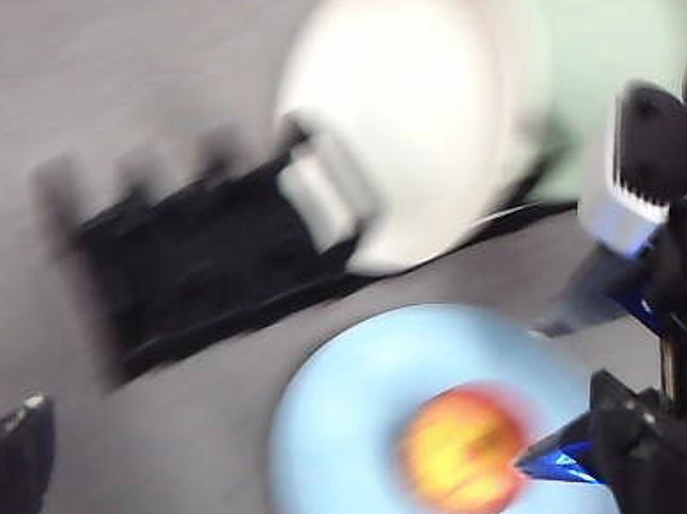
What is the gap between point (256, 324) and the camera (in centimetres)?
51.7

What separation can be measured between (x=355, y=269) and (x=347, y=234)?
2.5 cm

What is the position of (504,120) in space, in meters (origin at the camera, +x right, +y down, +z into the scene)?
(0.094, -0.080, 0.471)

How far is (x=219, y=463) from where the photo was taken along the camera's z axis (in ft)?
1.523

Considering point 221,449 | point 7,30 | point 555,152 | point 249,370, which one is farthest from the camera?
point 7,30

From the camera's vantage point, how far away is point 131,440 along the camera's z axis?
46.4 centimetres

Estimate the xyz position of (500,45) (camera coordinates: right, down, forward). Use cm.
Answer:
(9.2, -12.4, 47.3)

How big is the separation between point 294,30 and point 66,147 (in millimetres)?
240

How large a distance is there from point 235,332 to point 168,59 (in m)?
0.282

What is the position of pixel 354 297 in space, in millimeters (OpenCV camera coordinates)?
(7, 28, 551)

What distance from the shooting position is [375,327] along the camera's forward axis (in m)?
0.518

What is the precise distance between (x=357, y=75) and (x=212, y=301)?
0.190 metres

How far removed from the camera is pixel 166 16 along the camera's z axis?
710 millimetres

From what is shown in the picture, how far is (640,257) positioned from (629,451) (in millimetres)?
230

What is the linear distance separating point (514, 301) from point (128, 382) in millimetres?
269

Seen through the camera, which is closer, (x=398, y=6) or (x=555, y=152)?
(x=398, y=6)

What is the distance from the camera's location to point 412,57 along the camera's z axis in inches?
21.01

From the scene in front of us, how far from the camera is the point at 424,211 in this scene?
0.521m

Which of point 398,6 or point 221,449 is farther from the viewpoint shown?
point 398,6

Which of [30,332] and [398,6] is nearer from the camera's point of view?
[30,332]

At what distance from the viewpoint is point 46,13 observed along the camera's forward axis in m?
0.690

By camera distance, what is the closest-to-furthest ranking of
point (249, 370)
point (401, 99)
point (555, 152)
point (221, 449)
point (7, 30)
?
point (221, 449)
point (249, 370)
point (401, 99)
point (555, 152)
point (7, 30)

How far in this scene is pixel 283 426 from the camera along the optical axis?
47.6 cm
